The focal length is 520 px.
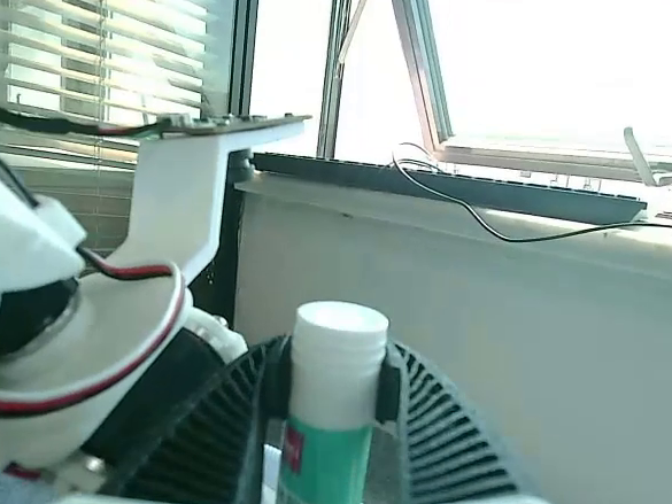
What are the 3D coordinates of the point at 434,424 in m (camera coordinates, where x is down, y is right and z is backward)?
(0.032, 0.018, -0.095)

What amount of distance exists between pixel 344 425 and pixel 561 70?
856mm

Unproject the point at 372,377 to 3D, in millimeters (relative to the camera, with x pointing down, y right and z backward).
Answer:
(28, 8, -114)

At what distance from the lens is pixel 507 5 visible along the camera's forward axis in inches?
32.20

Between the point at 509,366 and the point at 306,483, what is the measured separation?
15.94 inches

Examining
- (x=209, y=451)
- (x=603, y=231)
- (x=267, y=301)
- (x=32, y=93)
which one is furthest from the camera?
(x=267, y=301)

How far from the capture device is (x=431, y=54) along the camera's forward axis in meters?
0.96

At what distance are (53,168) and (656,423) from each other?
2.157ft

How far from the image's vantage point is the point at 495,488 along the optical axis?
3.12 inches

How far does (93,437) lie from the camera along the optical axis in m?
0.11

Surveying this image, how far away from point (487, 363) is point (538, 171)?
1.664ft

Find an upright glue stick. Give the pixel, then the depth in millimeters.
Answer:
[329,437], 113 millimeters

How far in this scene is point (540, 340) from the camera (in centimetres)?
45.7

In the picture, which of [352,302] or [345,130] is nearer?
[352,302]

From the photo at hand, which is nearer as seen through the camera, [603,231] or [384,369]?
[384,369]

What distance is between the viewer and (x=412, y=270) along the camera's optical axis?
550 mm

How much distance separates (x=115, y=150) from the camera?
2.159 ft

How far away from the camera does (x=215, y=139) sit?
133 millimetres
